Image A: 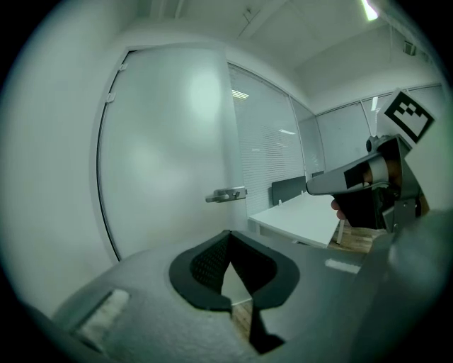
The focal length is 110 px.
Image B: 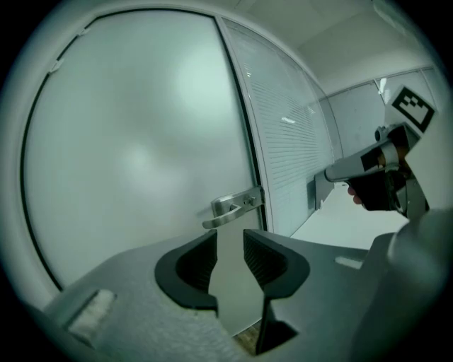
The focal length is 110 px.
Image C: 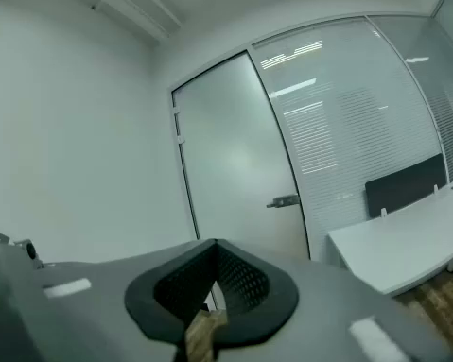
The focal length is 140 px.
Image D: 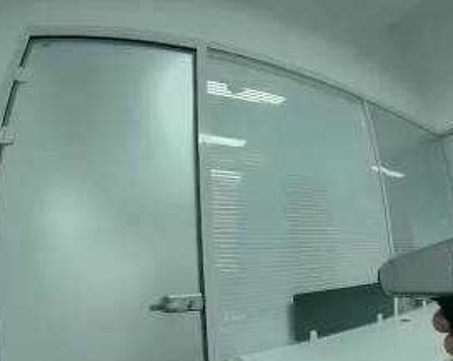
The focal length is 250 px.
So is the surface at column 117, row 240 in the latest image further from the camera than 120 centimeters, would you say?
nope
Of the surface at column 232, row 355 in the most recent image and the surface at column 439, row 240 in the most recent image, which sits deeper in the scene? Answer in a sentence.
Of the two, the surface at column 232, row 355 in the most recent image and the surface at column 439, row 240 in the most recent image, the farther is the surface at column 439, row 240 in the most recent image.
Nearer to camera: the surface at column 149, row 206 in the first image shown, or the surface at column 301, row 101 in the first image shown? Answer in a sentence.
The surface at column 149, row 206 in the first image shown and the surface at column 301, row 101 in the first image shown differ in depth, and the closer of them is the surface at column 149, row 206 in the first image shown.
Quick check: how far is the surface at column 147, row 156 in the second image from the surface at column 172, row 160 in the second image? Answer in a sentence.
A straight line from the surface at column 147, row 156 in the second image to the surface at column 172, row 160 in the second image would be 6.3 centimeters long.
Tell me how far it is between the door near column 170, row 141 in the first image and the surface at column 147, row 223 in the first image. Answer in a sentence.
Measured in 3D, the distance from the door near column 170, row 141 in the first image to the surface at column 147, row 223 in the first image is 51.6 centimeters.
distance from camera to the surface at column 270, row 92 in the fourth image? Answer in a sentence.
Along the camera's viewing axis, the surface at column 270, row 92 in the fourth image is 148.8 centimeters out.
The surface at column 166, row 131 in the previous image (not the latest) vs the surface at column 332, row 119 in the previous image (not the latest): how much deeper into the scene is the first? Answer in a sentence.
Taking the surface at column 332, row 119 in the previous image (not the latest) as the reference, the surface at column 166, row 131 in the previous image (not the latest) is farther away by 48.7 centimeters.
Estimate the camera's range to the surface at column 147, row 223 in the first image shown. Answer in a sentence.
The camera sees the surface at column 147, row 223 in the first image shown at a depth of 51.4 centimeters.
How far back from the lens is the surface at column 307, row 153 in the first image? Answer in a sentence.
The distance from the camera to the surface at column 307, row 153 in the first image comes out to 145.0 centimeters.
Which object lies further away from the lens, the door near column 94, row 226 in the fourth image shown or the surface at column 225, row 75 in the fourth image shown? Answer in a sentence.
Of the door near column 94, row 226 in the fourth image shown and the surface at column 225, row 75 in the fourth image shown, the more remote from the camera is the surface at column 225, row 75 in the fourth image shown.
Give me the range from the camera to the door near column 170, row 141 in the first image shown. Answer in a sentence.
Seen from the camera, the door near column 170, row 141 in the first image shown lies at a depth of 59.5 centimeters.
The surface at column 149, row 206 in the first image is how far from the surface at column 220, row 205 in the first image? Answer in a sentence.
From the surface at column 220, row 205 in the first image to the surface at column 149, row 206 in the first image it is 46.2 centimeters.
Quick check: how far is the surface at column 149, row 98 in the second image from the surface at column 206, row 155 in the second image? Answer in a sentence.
The direct distance between the surface at column 149, row 98 in the second image and the surface at column 206, row 155 in the second image works out to 23.6 centimeters.
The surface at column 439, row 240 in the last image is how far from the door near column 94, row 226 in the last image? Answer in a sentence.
A straight line from the door near column 94, row 226 in the last image to the surface at column 439, row 240 in the last image would be 244.2 centimeters long.
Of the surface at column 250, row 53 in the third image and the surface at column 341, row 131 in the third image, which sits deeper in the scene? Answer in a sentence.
Out of the surface at column 250, row 53 in the third image and the surface at column 341, row 131 in the third image, the one further from the camera is the surface at column 250, row 53 in the third image.
